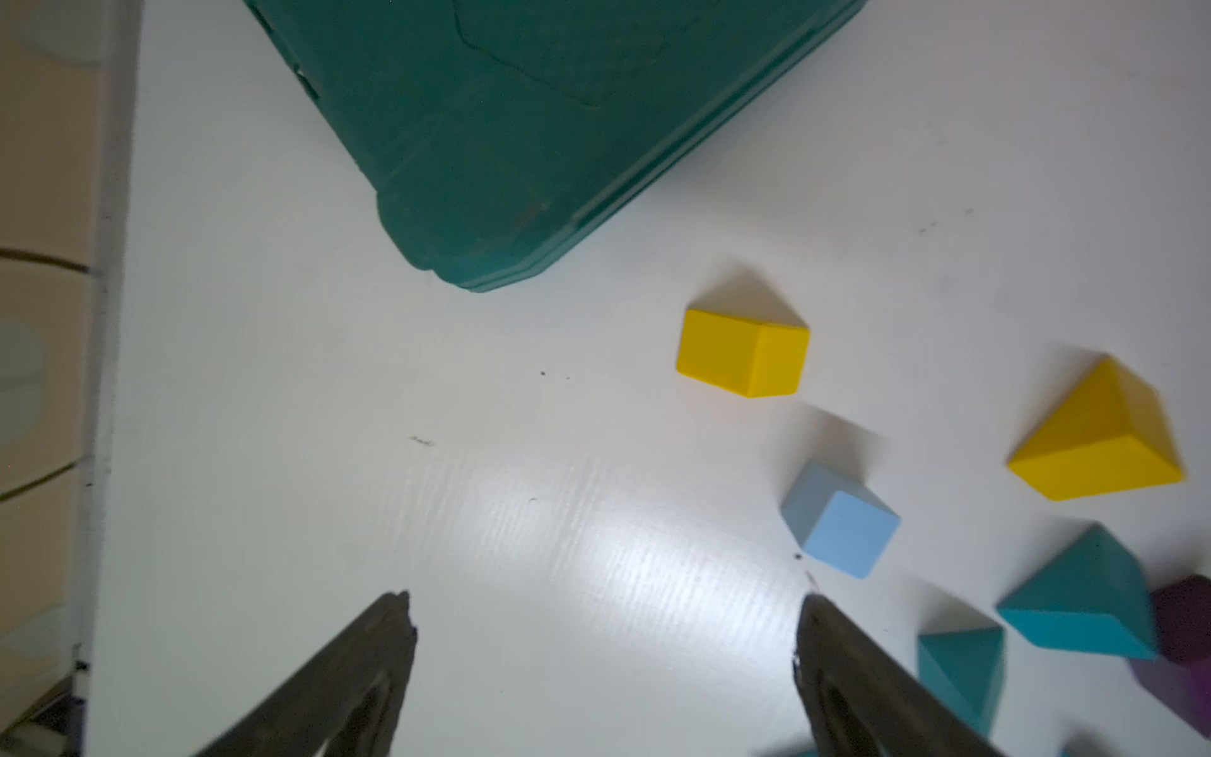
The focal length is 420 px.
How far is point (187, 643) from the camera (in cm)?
25.1
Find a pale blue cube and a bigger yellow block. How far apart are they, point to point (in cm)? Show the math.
Pale blue cube: at (842, 524), depth ~ 17.0 cm
Bigger yellow block: at (746, 356), depth ~ 16.4 cm
Gap across the image ~ 7.5 cm
Depth gap = 17.0 - 16.4 = 0.6 cm
Distance = sqrt(gap across the image**2 + depth gap**2) = sqrt(7.5**2 + 0.6**2) = 7.5 cm
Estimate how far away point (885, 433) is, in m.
0.19
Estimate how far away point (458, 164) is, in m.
0.13
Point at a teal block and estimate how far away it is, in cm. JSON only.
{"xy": [1082, 605], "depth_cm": 18.0}
